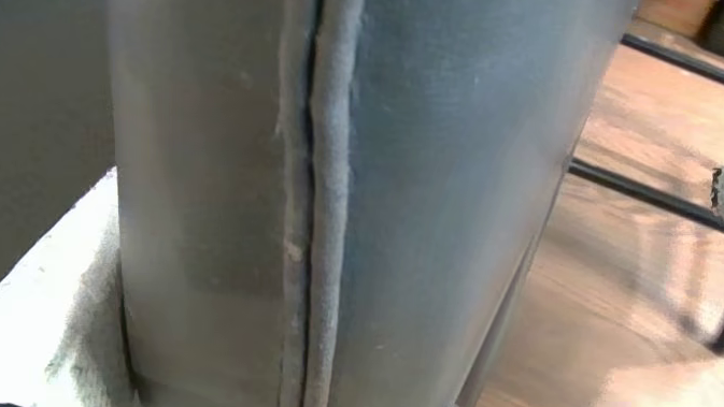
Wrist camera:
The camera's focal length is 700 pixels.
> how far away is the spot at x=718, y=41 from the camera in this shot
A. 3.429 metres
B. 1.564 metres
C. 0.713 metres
B. 1.564 metres
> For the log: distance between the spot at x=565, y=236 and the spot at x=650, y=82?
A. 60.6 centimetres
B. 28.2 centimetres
A. 60.6 centimetres
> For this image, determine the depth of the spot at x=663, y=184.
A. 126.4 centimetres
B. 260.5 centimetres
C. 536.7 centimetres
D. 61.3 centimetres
A. 126.4 centimetres
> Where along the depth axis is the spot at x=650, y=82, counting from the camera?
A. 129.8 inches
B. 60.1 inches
B. 60.1 inches
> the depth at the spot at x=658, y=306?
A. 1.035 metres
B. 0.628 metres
A. 1.035 metres
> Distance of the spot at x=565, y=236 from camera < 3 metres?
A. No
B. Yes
B. Yes
